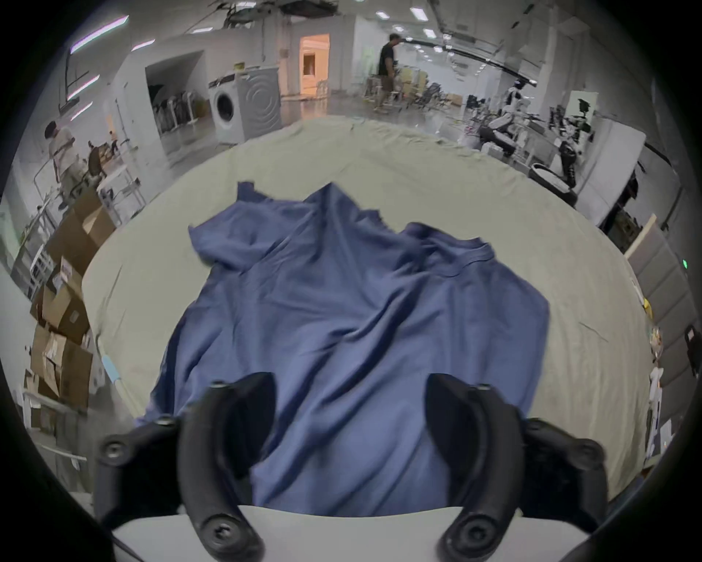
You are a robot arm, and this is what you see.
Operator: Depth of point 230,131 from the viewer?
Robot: 161.8 centimeters
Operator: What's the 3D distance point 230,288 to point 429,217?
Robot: 32.6 centimeters
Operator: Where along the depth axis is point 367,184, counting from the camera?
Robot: 38.9 centimeters
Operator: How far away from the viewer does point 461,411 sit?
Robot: 6.3 centimeters
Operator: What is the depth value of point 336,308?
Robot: 20.8 centimeters
